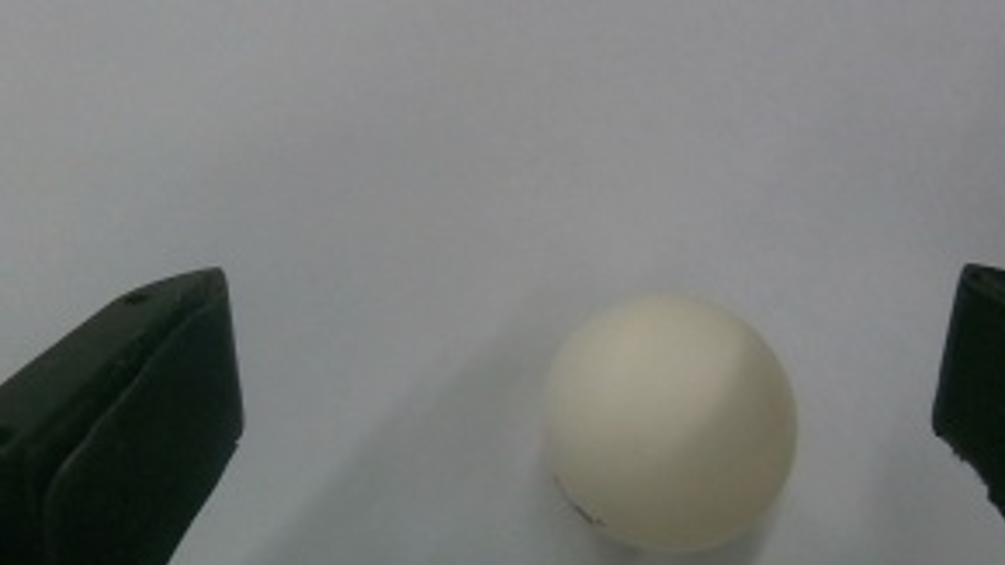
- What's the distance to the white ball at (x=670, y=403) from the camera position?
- approx. 10.5 cm
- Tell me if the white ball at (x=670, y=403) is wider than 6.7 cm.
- no
